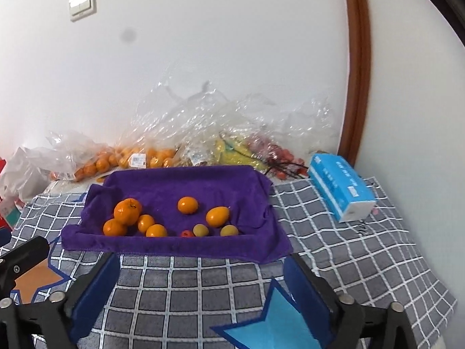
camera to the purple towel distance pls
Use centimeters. 46.6
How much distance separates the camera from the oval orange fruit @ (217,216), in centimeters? 34.5
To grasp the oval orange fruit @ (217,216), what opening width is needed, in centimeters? 4.0
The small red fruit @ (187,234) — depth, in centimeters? 32.8
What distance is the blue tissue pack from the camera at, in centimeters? 33.0
